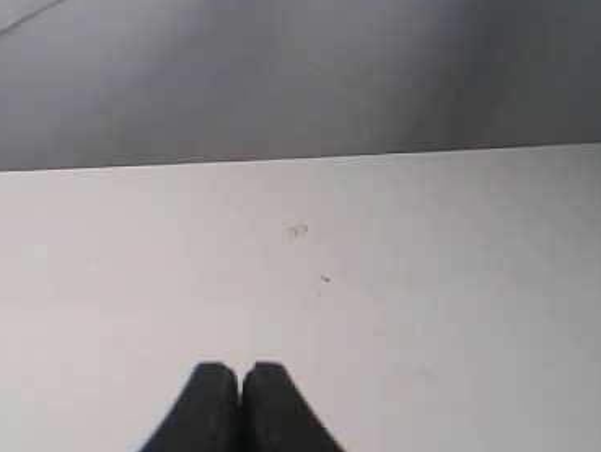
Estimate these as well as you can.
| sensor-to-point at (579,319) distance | 44.4 centimeters. |
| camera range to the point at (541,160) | 62.5 centimeters. |
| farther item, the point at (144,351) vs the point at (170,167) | The point at (170,167). |
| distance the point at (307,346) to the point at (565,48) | 48.2 centimeters. |
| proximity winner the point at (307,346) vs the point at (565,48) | The point at (307,346). |
